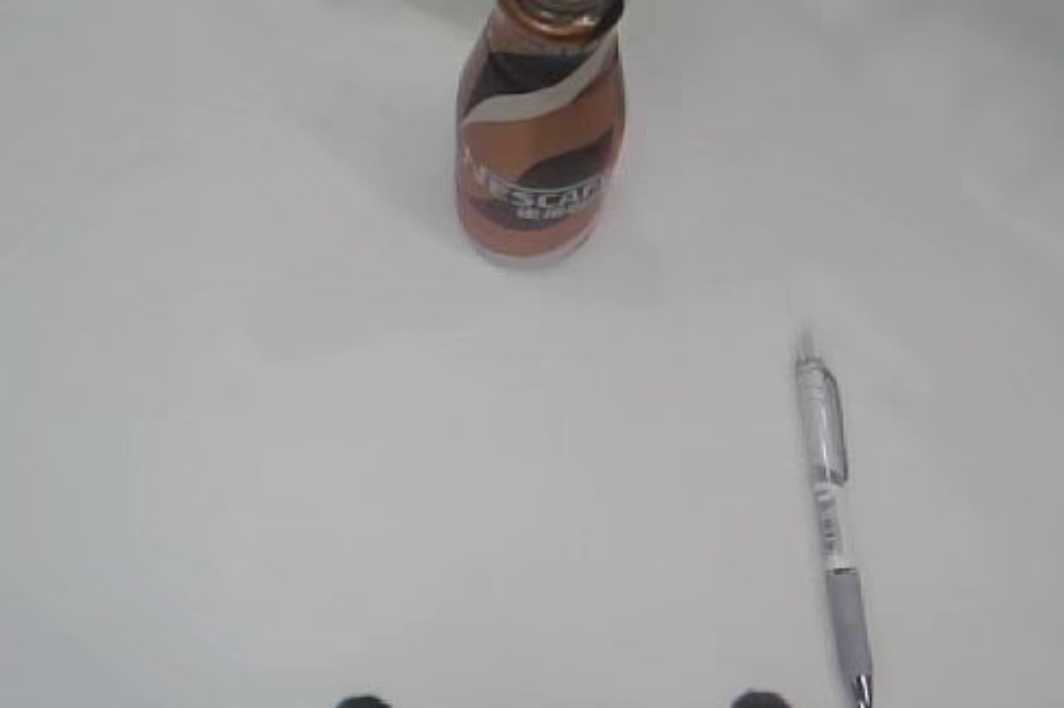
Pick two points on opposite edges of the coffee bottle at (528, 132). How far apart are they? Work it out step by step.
True span ≈ 5.4 cm
Endpoints: (457, 132), (621, 132)
Span in the image = 621 - 457 = 164 px
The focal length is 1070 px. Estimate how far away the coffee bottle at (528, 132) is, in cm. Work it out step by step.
Depth = focal length · true span / span in the image = 1070 · 5.4 / 164 = 35.2 cm
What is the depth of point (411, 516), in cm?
39.9
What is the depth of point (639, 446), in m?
0.41
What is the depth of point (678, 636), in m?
0.40
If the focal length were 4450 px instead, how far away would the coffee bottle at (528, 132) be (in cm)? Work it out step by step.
Depth = focal length · true span / span in the image = 4450 · 5.4 / 164 = 146.5 cm
